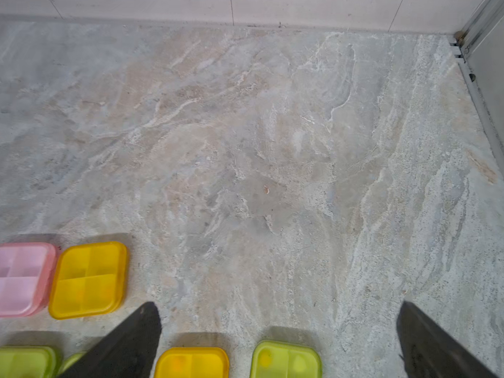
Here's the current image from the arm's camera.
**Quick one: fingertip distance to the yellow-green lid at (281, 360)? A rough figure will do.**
20 centimeters

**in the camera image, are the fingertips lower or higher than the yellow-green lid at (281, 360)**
higher

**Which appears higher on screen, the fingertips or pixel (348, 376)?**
the fingertips

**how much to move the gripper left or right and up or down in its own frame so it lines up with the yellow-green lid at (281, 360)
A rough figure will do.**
right by 1 centimeter, down by 18 centimeters

